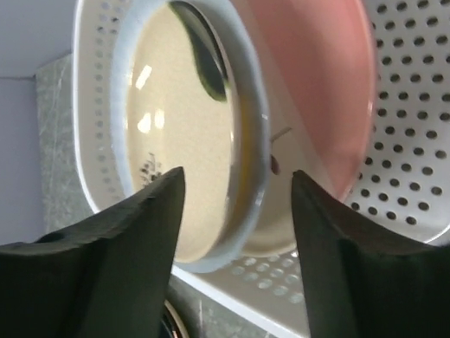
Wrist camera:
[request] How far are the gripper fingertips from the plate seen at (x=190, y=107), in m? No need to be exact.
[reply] It measures 0.07 m.
